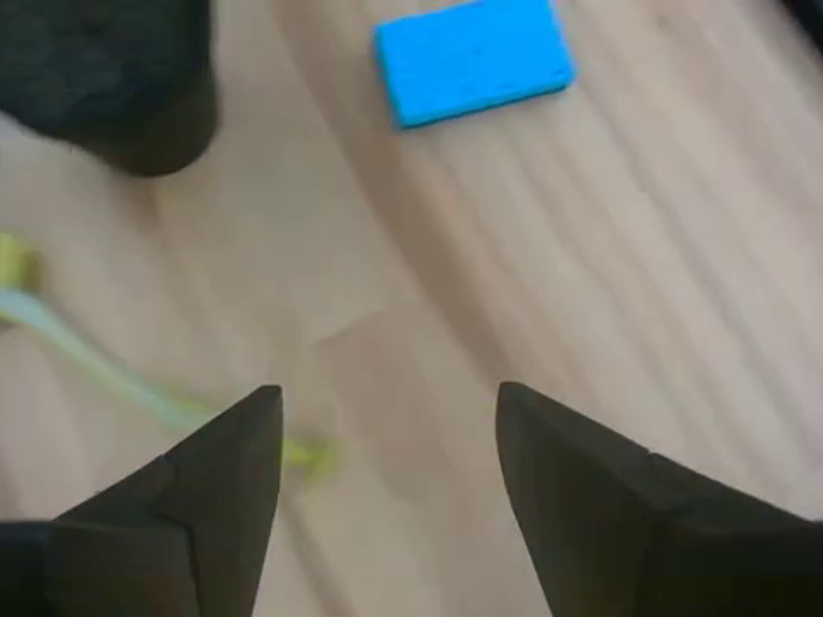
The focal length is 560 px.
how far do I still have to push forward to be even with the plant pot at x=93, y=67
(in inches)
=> Around 7.0 in to go.
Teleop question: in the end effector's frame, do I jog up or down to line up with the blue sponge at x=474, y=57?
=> Move up.
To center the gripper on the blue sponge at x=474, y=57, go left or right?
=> The answer is right.
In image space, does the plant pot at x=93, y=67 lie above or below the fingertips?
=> In the frame, the plant pot at x=93, y=67 is above the fingertips.
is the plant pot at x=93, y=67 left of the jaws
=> yep
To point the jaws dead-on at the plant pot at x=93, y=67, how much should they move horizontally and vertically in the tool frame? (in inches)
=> Move the gripper 4.9 in to the left and 2.8 in up.
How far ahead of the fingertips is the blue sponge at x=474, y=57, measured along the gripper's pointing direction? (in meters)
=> 0.254 m from the fingertips.
